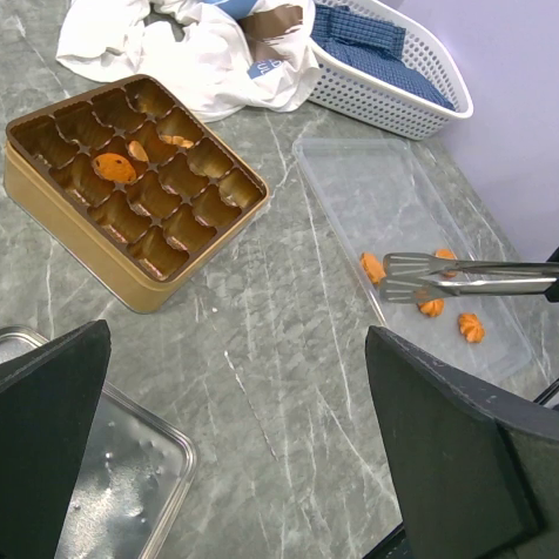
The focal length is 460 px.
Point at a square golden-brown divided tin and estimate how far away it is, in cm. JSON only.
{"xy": [142, 235], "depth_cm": 39.0}
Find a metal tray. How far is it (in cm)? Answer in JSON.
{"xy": [134, 479], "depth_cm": 34.3}
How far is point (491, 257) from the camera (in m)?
0.727
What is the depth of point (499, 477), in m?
0.068
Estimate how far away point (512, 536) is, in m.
0.068
